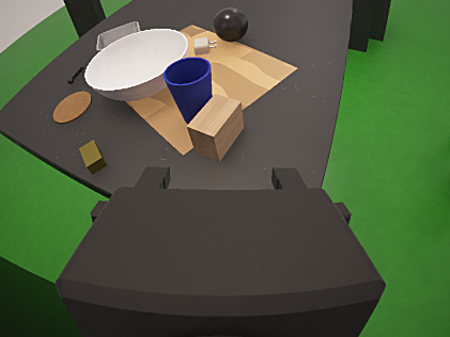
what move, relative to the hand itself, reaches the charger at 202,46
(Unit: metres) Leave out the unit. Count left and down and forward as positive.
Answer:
[+0.039, -0.083, +0.415]
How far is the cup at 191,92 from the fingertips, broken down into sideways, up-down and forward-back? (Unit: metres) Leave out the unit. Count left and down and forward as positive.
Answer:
[+0.039, -0.020, +0.205]
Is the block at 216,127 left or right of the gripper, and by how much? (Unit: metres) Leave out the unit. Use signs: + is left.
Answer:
+0.006
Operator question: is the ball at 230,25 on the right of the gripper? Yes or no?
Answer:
yes
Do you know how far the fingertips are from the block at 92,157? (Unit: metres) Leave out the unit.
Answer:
0.284
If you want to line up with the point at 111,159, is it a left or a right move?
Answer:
left
